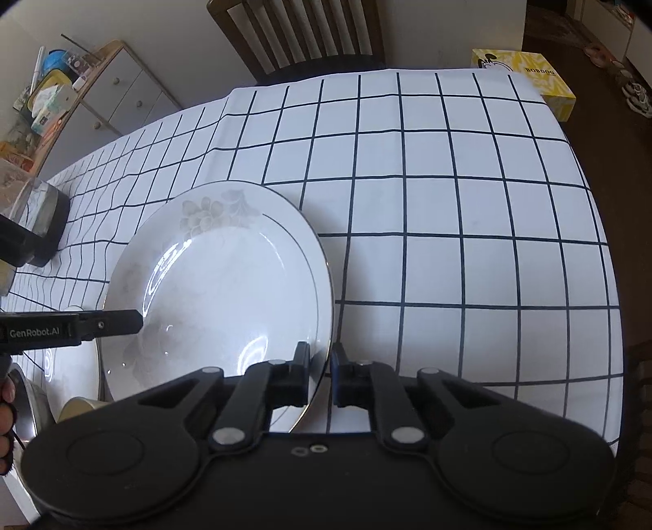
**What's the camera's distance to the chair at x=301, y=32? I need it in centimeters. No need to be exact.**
Roughly 70 centimeters.

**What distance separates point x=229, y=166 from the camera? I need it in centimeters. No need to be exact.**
The depth is 26 centimeters.

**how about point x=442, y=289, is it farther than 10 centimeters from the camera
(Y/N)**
Y.

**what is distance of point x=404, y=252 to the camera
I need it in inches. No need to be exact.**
Maybe 8 inches.

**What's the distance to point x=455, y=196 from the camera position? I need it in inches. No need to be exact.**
8 inches from the camera.

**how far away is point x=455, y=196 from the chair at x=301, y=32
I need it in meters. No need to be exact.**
That's roughly 0.87 meters.

